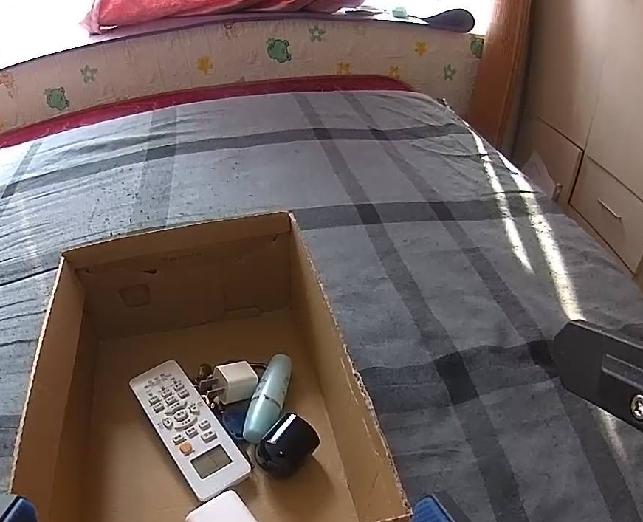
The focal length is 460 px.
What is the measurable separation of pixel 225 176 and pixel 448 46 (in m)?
1.119

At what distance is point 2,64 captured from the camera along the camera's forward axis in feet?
3.542

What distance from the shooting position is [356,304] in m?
0.490

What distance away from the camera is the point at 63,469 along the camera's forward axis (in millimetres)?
263

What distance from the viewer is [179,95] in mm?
1283

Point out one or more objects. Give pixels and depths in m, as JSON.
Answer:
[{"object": "open cardboard box", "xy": [63, 365], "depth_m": 0.298}, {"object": "white remote", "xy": [188, 429], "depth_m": 0.328}, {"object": "white block", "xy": [224, 521], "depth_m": 0.263}, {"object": "white plug adapter", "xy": [235, 379], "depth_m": 0.358}, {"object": "pale teal tube", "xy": [269, 395], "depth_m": 0.354}]

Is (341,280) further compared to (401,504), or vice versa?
(341,280)

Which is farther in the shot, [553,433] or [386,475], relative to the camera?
[553,433]

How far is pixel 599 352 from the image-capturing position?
3.91 inches

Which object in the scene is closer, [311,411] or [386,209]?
[311,411]

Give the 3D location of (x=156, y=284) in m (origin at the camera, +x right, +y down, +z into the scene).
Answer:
(-0.157, 0.020, 0.417)

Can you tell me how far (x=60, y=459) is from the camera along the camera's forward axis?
0.260 m

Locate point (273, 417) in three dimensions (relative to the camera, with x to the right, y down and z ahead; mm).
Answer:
(-36, 123, 343)

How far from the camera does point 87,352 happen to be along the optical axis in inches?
14.91

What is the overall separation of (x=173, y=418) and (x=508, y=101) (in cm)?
152.3

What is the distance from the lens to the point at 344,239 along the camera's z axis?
0.592 meters

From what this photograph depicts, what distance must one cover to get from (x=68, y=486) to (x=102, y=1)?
1.375 meters

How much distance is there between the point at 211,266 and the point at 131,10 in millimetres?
1204
